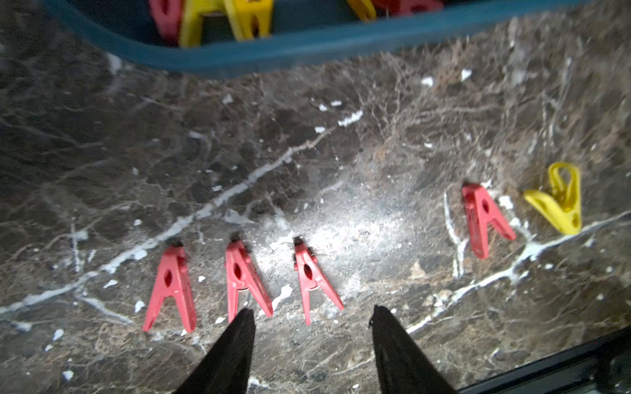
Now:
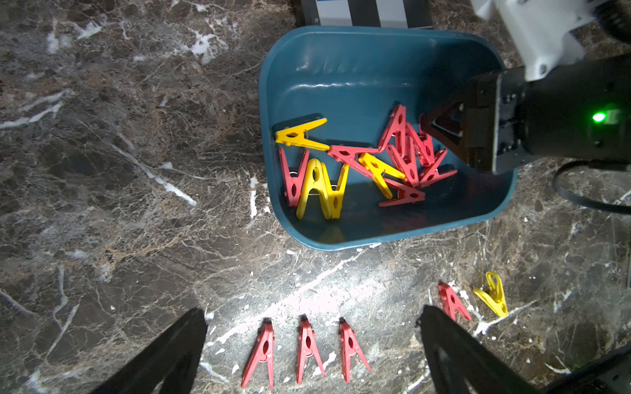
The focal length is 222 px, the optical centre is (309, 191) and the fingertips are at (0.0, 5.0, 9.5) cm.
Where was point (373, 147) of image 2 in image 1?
out of view
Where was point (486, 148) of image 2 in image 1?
out of view
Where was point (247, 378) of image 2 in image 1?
[150, 318]
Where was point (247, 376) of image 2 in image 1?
[149, 315]
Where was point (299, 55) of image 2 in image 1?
out of view
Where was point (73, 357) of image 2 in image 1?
out of view
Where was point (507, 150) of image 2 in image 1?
out of view
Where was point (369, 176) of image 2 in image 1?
out of view
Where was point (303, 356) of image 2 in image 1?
[233, 290]
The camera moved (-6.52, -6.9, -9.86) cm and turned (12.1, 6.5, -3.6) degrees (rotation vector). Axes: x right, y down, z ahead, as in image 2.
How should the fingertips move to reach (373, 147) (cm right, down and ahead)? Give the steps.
Same point in image 1: out of view, so can't triangulate
Depth ≈ 25.2 cm
Right of the camera ≈ 7.2 cm
Down from the camera ≈ -4.7 cm
From the fingertips = (right, down, depth) − fingertips = (7.2, -4.7, 25.2) − (0.0, 5.0, 9.5) = (7.2, -9.7, 15.7) cm
Between the fingers? no
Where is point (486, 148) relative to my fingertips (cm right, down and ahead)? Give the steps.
Same point in image 1: out of view, so can't triangulate
Depth ≈ 15.7 cm
Right of the camera ≈ 12.6 cm
Down from the camera ≈ -2.8 cm
From the fingertips = (right, down, depth) − fingertips = (12.6, -2.8, 15.7) − (0.0, 5.0, 9.5) = (12.6, -7.8, 6.2) cm
Between the fingers? no
